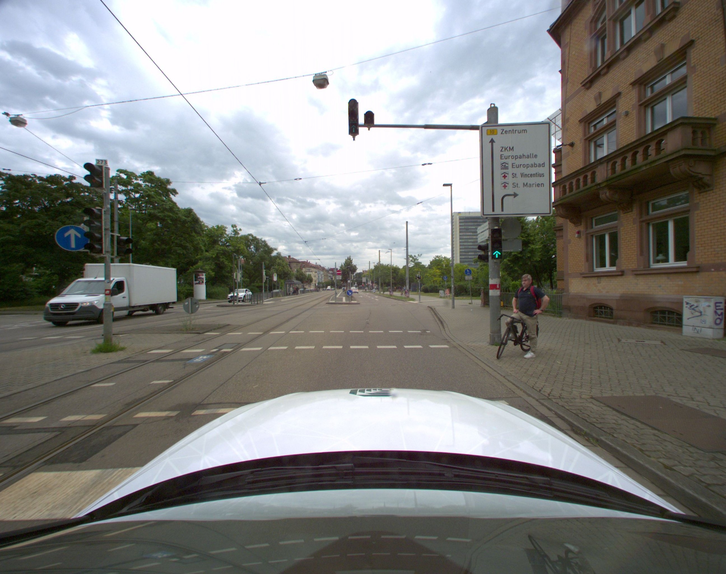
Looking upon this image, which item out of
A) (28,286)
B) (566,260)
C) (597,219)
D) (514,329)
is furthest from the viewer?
(28,286)

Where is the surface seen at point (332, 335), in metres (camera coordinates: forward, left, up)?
(8.84, 1.15, -1.59)

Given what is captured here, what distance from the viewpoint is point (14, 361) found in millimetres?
5775

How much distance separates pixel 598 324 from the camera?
9613 mm

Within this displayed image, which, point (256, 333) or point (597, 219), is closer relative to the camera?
point (256, 333)

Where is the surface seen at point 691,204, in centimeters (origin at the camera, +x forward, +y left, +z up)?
(746, -889, 219)

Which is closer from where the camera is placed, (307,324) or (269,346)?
(269,346)

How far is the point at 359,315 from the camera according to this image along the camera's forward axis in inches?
629

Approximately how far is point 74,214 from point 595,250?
36.8 meters

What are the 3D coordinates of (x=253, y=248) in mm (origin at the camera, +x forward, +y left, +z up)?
(61080, 25711, 8270)

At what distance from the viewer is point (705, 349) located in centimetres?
574

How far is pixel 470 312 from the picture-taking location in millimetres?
15637

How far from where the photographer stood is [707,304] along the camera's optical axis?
22.4ft

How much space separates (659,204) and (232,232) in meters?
49.1

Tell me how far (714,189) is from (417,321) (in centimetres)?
974

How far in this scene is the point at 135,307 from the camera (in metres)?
15.6

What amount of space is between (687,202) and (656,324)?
3.57 metres

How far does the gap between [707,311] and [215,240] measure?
4968cm

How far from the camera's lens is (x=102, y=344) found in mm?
7494

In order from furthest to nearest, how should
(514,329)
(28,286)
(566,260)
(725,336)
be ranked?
1. (28,286)
2. (566,260)
3. (725,336)
4. (514,329)

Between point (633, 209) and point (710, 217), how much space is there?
2012mm

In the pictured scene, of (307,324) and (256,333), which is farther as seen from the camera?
(307,324)

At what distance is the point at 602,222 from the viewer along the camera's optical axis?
12359 mm
